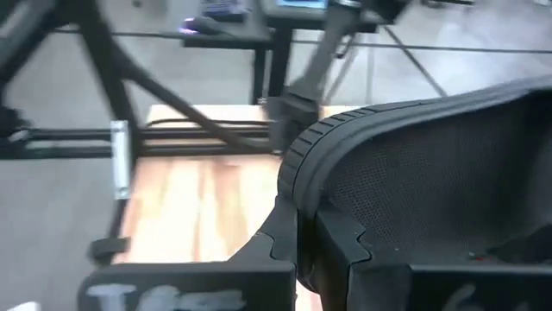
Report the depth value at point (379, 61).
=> The camera is 107.8 in from point (379, 61).
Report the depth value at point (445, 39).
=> The camera is 128.3 in from point (445, 39).
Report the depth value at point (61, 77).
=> The camera is 80.8 in from point (61, 77).
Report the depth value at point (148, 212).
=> The camera is 21.3 in from point (148, 212).
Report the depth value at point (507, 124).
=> The camera is 6.7 in from point (507, 124).
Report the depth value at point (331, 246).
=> The camera is 2.7 in from point (331, 246).
